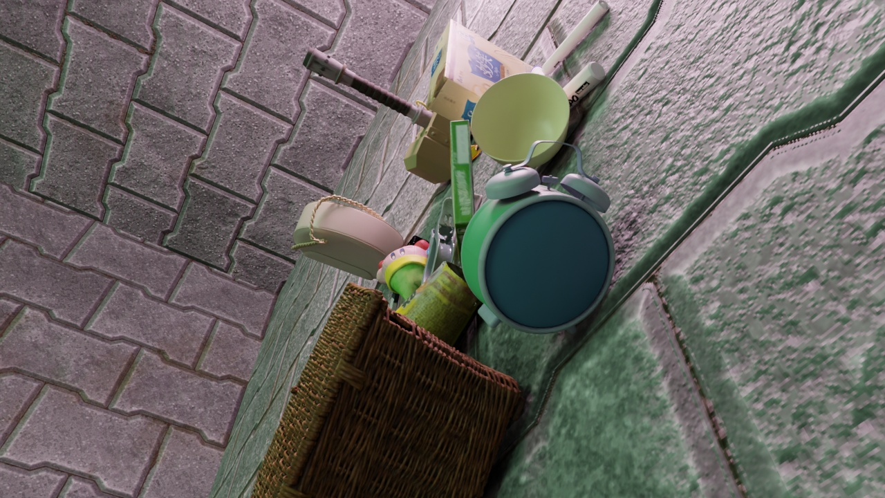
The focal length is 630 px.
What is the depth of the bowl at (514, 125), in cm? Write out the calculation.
Endpoints: (470, 120), (568, 120)
True size: about 12.0 cm
Size in the image = 568 - 470 = 98 px
Distance = focal length * true size / size in the image = 630 * 12.0 / 98 = 77.1 cm
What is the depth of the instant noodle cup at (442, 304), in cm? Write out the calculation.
Endpoints: (454, 266), (416, 323)
True size: about 8.5 cm
Size in the image = sqrt((454 - 416)^2 + (323 - 266)^2) = 69 px
Distance = focal length * true size / size in the image = 630 * 8.5 / 69 = 77.6 cm
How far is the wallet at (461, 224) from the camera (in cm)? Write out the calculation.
Endpoints: (461, 187), (461, 266)
True size: about 11.6 cm
Size in the image = 266 - 187 = 79 px
Distance = focal length * true size / size in the image = 630 * 11.6 / 79 = 92.5 cm
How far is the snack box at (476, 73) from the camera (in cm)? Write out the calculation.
Endpoints: (448, 23), (530, 71)
True size: about 13.7 cm
Size in the image = sqrt((530 - 448)^2 + (71 - 23)^2) = 95 px
Distance = focal length * true size / size in the image = 630 * 13.7 / 95 = 90.9 cm
